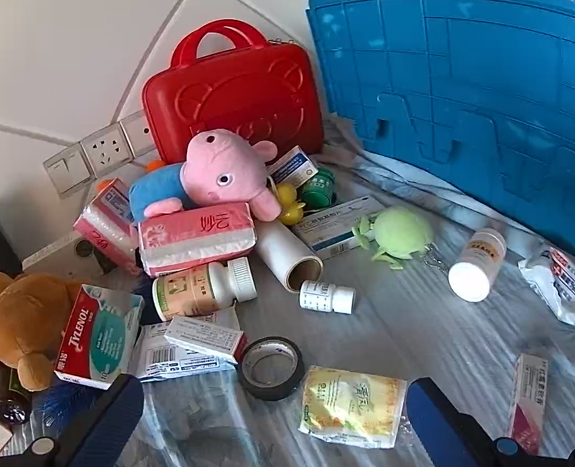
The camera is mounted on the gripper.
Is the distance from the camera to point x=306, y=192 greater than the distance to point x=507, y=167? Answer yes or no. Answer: yes
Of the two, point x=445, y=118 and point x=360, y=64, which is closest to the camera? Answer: point x=445, y=118
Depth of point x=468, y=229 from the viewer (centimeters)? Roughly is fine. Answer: approximately 37 centimetres
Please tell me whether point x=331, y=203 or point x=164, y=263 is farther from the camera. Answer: point x=331, y=203
